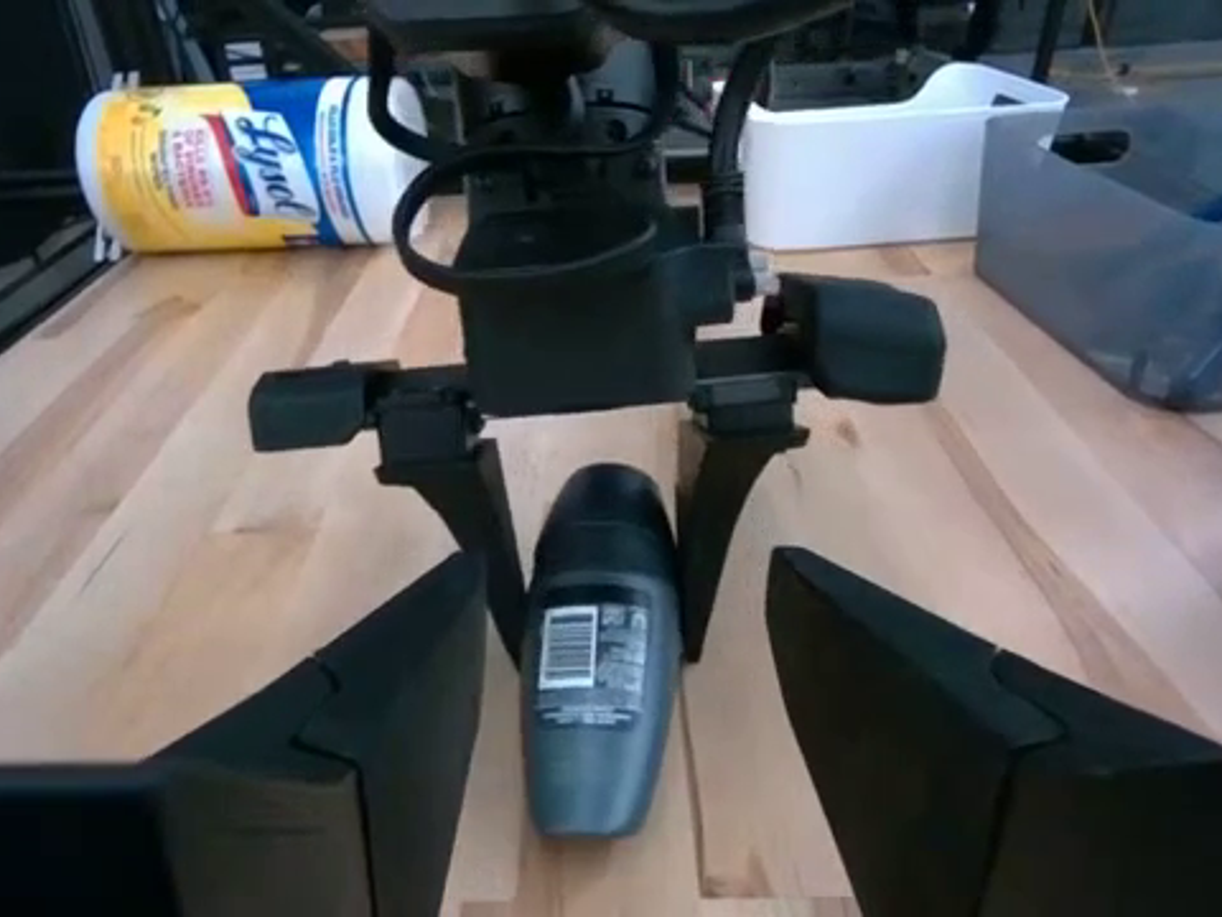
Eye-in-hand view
Does the dark grey oblong tube surpass 0.09 m in width? Reply YES or NO. -> NO.
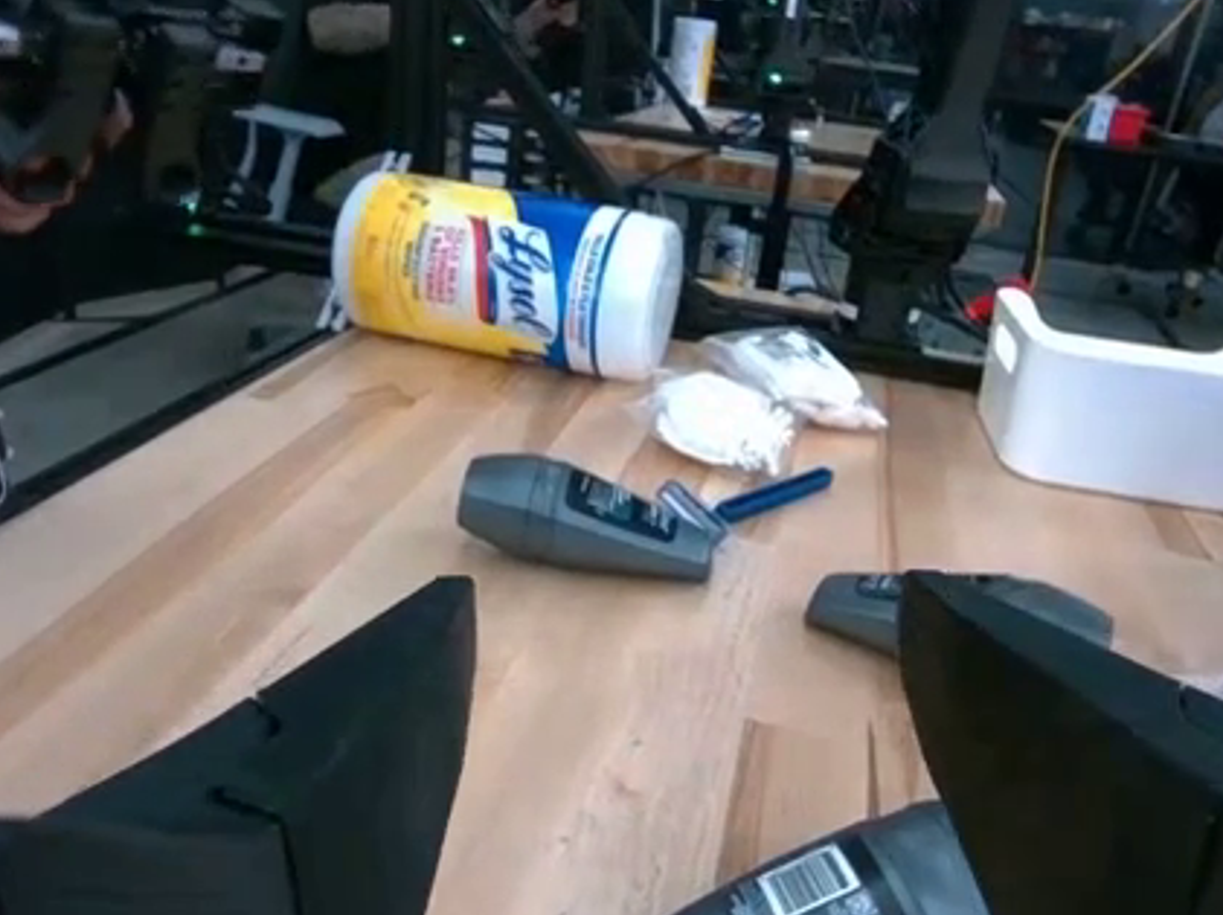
Does the wipes canister surpass 0.14 m in width? Reply YES or NO. -> NO.
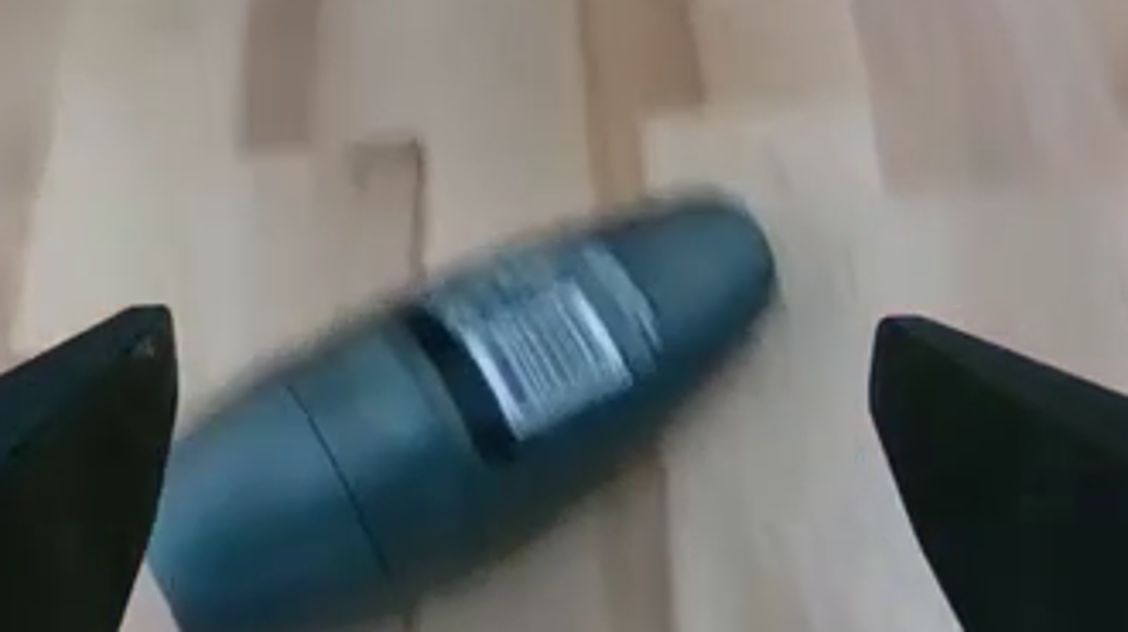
Does the dark grey tube surpass 0.027 m in width? Reply YES or NO. -> YES.
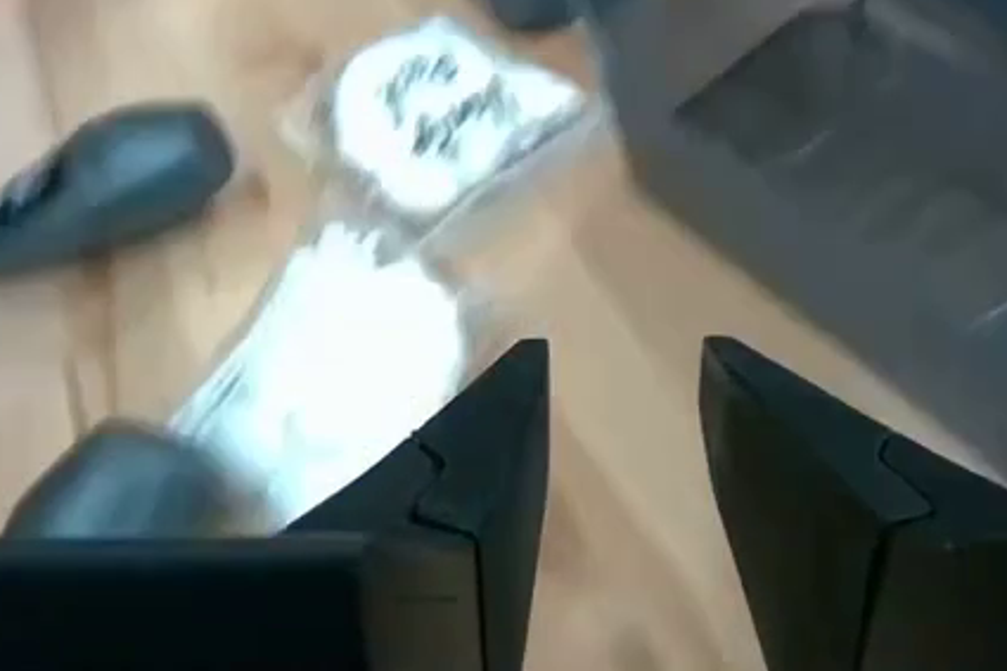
Does the round white packet at column 432, row 105 surpass 0.1 m in width? Reply YES or NO. -> NO.
